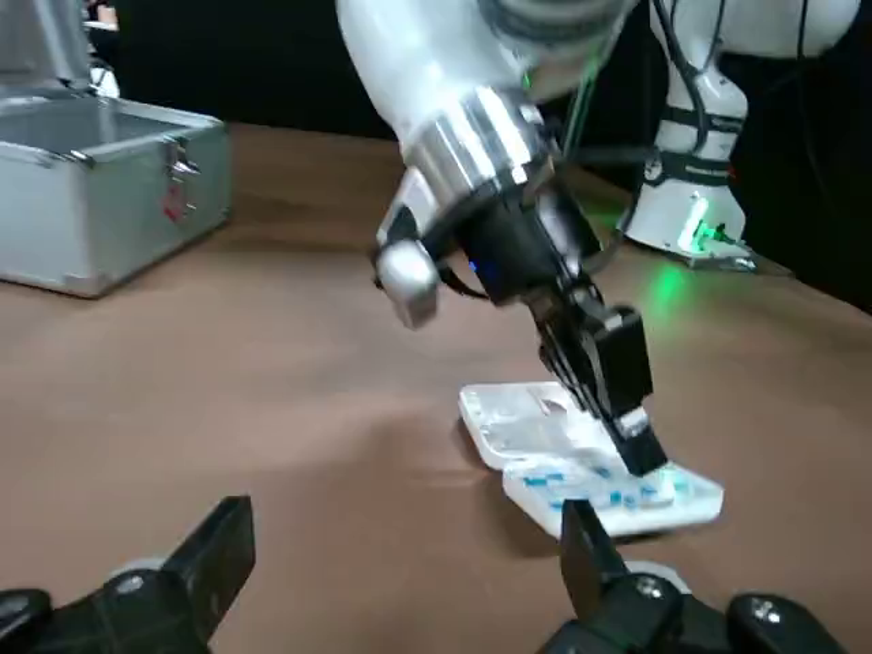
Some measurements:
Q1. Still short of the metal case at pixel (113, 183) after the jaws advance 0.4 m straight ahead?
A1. No.

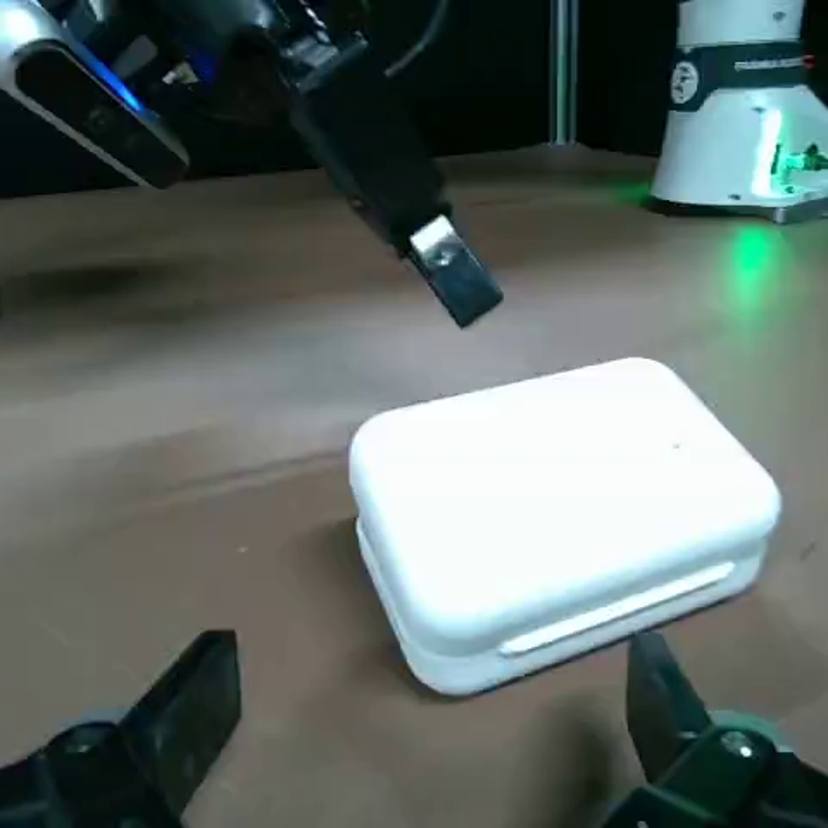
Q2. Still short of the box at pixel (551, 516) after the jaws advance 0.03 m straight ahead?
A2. No.

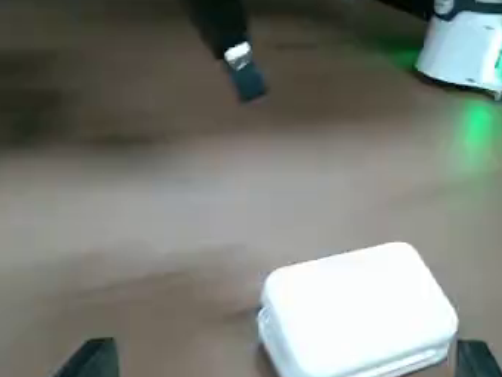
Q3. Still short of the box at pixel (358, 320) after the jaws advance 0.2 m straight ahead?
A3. No.

